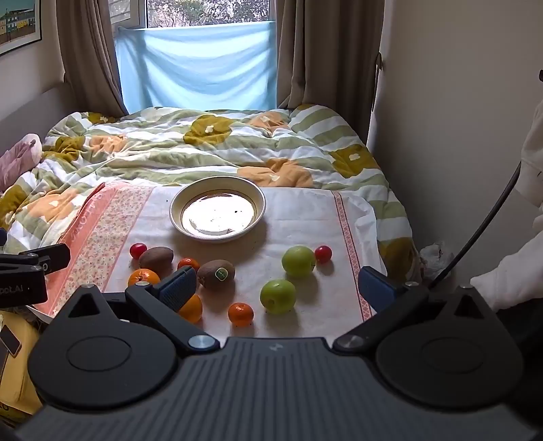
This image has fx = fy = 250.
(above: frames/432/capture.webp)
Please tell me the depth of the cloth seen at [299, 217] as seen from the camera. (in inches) 21.1
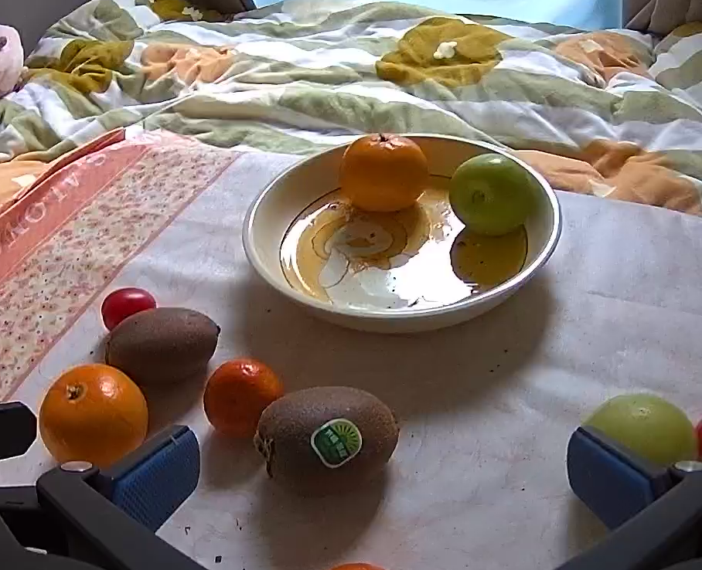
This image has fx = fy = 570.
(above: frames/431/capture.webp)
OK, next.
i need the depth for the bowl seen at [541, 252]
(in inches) 12.2
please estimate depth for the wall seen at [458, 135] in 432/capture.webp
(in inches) 27.8
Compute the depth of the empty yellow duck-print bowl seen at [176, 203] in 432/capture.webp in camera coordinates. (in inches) 20.3
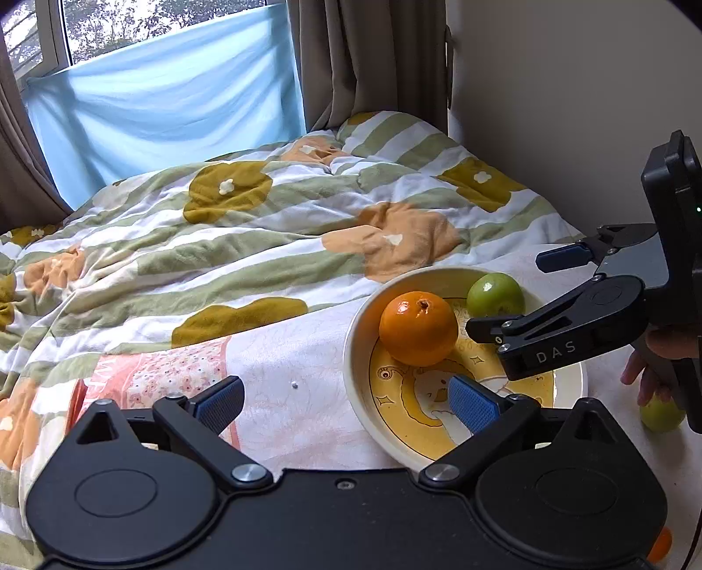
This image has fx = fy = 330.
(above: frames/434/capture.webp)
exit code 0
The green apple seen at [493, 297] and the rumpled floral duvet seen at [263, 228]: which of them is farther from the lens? rumpled floral duvet
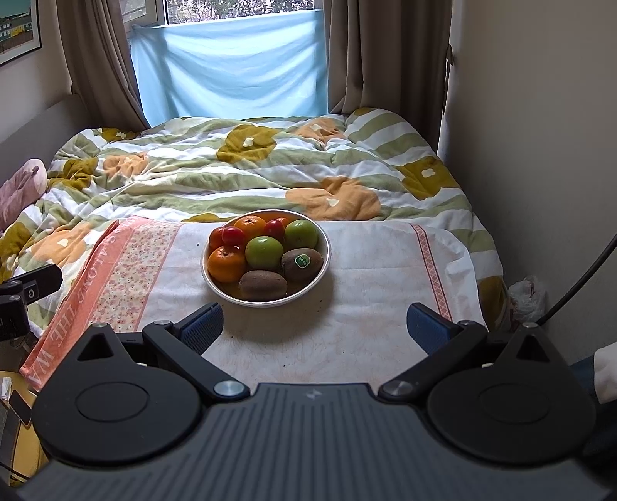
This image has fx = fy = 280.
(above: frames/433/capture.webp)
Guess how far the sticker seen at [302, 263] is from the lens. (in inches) 15.6
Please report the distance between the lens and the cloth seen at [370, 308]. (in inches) 15.5
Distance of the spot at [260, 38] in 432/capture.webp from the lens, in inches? 53.5
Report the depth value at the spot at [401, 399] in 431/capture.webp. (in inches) 11.5
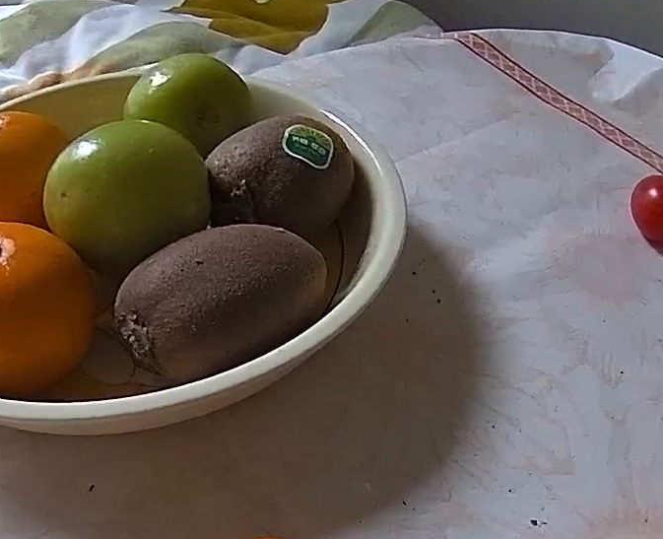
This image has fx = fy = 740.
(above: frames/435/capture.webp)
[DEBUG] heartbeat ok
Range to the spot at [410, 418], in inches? 8.9
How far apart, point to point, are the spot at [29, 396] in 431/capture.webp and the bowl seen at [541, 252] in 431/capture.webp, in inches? 12.7
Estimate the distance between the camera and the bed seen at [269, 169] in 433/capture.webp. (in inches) 38.3
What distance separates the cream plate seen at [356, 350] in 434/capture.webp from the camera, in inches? 9.7
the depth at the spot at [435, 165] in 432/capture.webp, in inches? 34.3
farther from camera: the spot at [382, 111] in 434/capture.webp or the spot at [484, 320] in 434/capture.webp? spot at [382, 111] in 434/capture.webp
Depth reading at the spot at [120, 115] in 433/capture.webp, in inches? 52.5
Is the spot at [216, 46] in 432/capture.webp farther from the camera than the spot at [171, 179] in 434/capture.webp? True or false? True.
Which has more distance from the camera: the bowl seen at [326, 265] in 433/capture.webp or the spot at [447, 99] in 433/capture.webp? spot at [447, 99] in 433/capture.webp
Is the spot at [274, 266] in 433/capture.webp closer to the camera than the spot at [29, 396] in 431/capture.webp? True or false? False.
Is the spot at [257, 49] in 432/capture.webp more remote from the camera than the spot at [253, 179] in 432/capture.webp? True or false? True.
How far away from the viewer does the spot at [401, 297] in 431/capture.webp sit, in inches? 13.3
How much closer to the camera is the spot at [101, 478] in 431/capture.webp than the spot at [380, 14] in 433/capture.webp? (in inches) 33.9
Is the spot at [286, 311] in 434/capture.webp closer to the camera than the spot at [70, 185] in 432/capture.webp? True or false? True.
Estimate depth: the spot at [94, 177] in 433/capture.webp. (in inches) 37.8
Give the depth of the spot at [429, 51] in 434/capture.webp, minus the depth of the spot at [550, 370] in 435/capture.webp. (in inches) 29.2
